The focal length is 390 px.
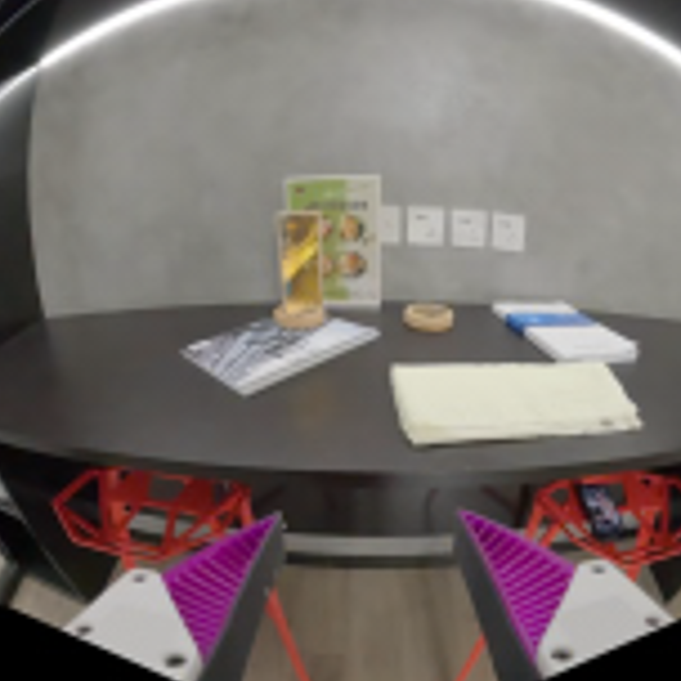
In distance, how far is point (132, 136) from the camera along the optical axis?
32.80 inches

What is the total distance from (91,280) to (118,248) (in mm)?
146

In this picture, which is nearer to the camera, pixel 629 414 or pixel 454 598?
pixel 629 414

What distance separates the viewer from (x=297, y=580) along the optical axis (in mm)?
1278

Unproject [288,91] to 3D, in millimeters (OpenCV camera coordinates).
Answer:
(-128, -591, 786)

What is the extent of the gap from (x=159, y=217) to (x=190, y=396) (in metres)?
0.594

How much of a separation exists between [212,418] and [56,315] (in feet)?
3.142

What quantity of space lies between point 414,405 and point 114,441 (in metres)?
0.405

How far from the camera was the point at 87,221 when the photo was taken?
92.2cm

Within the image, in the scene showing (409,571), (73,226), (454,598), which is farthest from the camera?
(409,571)

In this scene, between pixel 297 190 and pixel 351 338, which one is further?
pixel 297 190

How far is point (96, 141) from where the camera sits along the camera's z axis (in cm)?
83.5

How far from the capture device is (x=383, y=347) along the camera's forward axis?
70.9 centimetres

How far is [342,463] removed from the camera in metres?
0.415

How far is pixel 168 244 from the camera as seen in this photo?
93.9cm

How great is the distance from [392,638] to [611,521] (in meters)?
0.879

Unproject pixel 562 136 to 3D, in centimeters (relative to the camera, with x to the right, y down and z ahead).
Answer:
(54.2, -52.3, 76.3)

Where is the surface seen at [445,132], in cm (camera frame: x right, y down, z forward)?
(23.7, -48.9, 79.7)

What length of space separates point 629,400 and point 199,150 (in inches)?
40.52

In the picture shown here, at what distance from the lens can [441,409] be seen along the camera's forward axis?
482 mm

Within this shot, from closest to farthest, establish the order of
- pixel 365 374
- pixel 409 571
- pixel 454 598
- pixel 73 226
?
pixel 365 374
pixel 73 226
pixel 454 598
pixel 409 571

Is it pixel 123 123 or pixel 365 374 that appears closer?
pixel 365 374

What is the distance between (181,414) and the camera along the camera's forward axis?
0.512m
